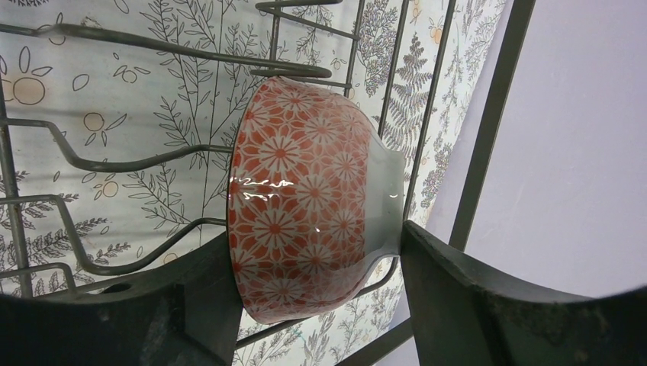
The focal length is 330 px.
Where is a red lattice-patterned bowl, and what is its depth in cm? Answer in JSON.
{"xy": [313, 206], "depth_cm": 10.4}
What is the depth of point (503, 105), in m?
0.170
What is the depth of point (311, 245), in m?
0.105
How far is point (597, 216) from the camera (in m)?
0.300
